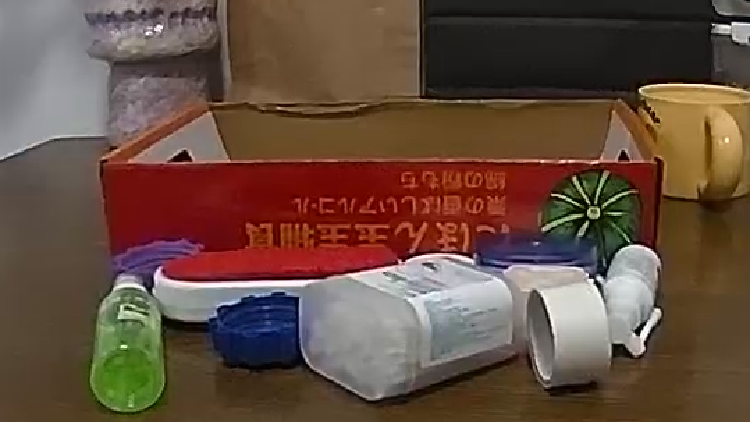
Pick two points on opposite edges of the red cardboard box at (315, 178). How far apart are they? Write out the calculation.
Real size ~ 32.8 cm
Edges: (102, 178), (658, 178)
Apparent size = 658 - 102 = 556 px
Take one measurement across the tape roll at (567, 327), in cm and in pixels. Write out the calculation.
Real size ~ 4.4 cm
Edges: (558, 286), (578, 386)
Apparent size = sqrt((578 - 558)**2 + (386 - 286)**2) = 102 px
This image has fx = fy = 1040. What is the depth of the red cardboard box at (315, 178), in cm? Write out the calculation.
Depth = focal length * real size / apparent size = 1040 * 32.8 / 556 = 61.4 cm
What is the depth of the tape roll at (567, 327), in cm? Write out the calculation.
Depth = focal length * real size / apparent size = 1040 * 4.4 / 102 = 44.9 cm
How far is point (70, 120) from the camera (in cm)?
116.5
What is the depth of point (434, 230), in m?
0.594
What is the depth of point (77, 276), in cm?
64.0
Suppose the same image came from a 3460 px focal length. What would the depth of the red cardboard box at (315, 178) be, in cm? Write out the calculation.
Depth = focal length * real size / apparent size = 3460 * 32.8 / 556 = 204.1 cm
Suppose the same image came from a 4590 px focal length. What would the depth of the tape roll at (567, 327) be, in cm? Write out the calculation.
Depth = focal length * real size / apparent size = 4590 * 4.4 / 102 = 198.0 cm
